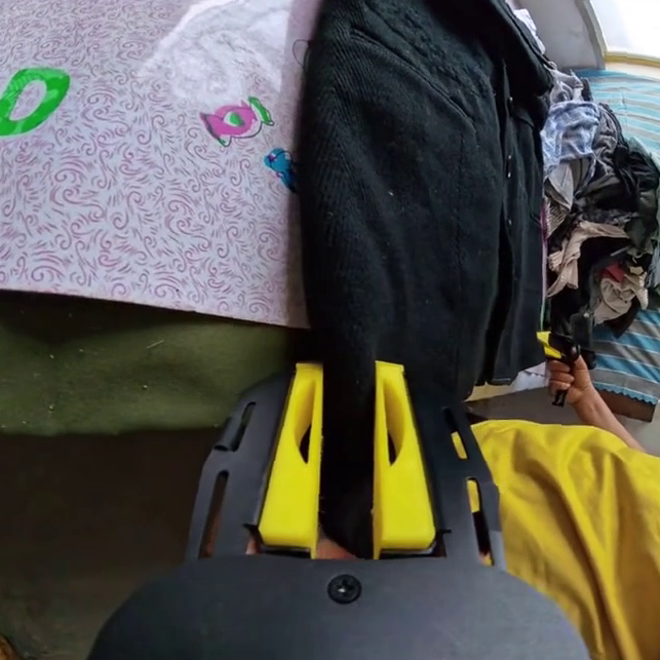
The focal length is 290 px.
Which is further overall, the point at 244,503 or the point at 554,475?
the point at 554,475

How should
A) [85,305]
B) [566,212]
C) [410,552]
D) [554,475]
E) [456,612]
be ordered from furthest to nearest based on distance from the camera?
1. [566,212]
2. [554,475]
3. [85,305]
4. [410,552]
5. [456,612]

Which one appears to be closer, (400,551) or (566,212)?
(400,551)

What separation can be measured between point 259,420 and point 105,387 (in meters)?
0.083

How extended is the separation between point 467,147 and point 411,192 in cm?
11.7

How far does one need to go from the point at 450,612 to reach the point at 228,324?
0.472ft

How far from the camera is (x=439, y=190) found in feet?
0.697

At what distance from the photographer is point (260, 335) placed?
157 millimetres

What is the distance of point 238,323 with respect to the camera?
0.484 ft

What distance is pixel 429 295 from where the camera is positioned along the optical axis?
21.9cm

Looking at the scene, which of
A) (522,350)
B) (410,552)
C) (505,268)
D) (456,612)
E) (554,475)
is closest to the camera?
(456,612)

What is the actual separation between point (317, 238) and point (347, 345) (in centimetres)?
5.7

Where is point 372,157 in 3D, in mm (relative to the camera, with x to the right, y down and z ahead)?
(26, -110, 166)

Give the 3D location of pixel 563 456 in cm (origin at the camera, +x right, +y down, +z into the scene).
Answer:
(25.3, 12.7, 22.7)

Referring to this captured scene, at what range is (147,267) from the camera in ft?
0.355

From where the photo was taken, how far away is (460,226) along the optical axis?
0.236 metres

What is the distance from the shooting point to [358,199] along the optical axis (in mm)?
156

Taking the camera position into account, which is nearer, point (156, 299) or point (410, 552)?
point (410, 552)

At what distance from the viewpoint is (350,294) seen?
150mm

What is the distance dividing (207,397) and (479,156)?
32.6 centimetres

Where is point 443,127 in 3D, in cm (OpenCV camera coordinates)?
(9.5, -17.9, 20.7)

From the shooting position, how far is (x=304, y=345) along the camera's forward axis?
180 mm

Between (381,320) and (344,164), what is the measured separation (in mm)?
93
